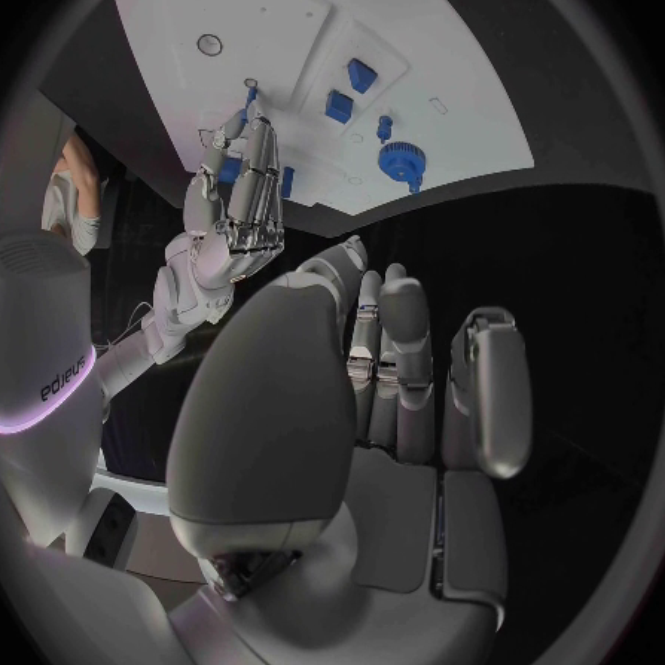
Estimate how far from the lens the spot at pixel <491, 186> is. 199 mm
What's the distance to the spot at pixel <455, 189> from the camera position? 238 mm
How much farther than the spot at pixel <189, 134> is the spot at pixel <290, 213> from the camera? 323 mm
Judging from the image, how far is the spot at pixel <455, 189> from the spot at pixel <290, 213>? 411 mm
how far away is the spot at pixel <319, 229> from the camera in this shot 623 mm
